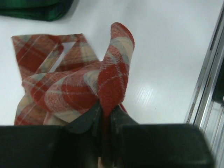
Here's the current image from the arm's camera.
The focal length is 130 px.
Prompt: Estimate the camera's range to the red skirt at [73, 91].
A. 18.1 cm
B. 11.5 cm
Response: A

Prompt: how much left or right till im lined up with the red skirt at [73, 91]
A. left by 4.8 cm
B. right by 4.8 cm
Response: A

